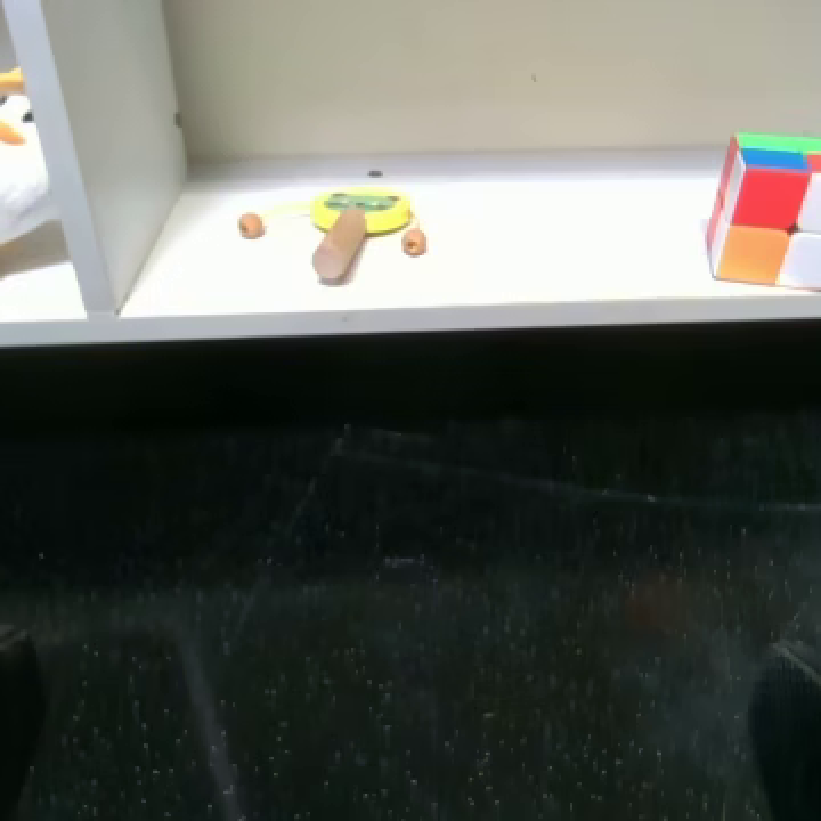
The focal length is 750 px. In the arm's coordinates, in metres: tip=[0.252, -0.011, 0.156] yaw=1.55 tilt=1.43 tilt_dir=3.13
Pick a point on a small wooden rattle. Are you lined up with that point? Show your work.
Small wooden rattle: pixel (338, 229)
Going straight down, the gripper lands: below the image
Gap right in the image ≈ -0.034 m
Gap up in the image ≈ 0.266 m
Image right, in the arm's axes = (cos(yaw), sin(yaw)) = (cos(1.55), sin(1.55)) = (0.021, 1.000)
Image up, in the arm's axes = (-sin(yaw), cos(yaw)) = (-1.000, 0.021)
Move = gap right × image right + gap up × image up = -0.034 × (0.021, 1.000) + 0.266 × (-1.000, 0.021) = (-0.267, -0.028) m
Goal = tip + move = (0.252, -0.011) + (-0.267, -0.028) = (-0.015, -0.039) m
Length of the move = √((-0.267)² + (-0.028)²) = 0.268 m
Lined up (within 0.02 m)? 0.268 ≥ 0.02, so no
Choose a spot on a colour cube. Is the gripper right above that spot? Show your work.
Colour cube: pixel (790, 208)
Going straight down, the gripper lands: below the image
Gap right in the image ≈ 0.147 m
Gap up in the image ≈ 0.222 m
Image right, in the arm's axes = (cos(yaw), sin(yaw)) = (cos(1.55), sin(1.55)) = (0.021, 1.000)
Image up, in the arm's axes = (-sin(yaw), cos(yaw)) = (-1.000, 0.021)
Move = gap right × image right + gap up × image up = 0.147 × (0.021, 1.000) + 0.222 × (-1.000, 0.021) = (-0.219, 0.152) m
Goal = tip + move = (0.252, -0.011) + (-0.219, 0.152) = (0.033, 0.141) m
Length of the move = √((-0.219)² + 0.152²) = 0.267 m
Lined up (within 0.02 m)? 0.267 ≥ 0.02, so no
